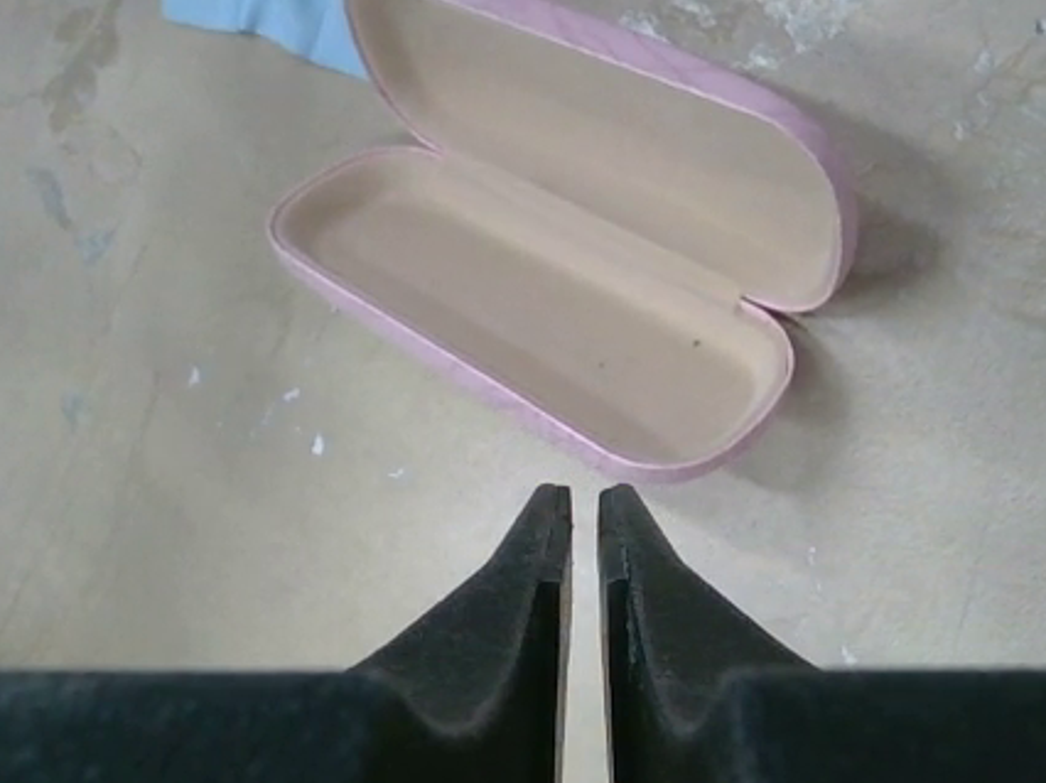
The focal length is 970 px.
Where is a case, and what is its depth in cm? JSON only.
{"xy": [563, 254], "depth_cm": 28.0}
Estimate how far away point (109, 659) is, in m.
0.405
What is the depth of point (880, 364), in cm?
23.7
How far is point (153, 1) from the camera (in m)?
0.382
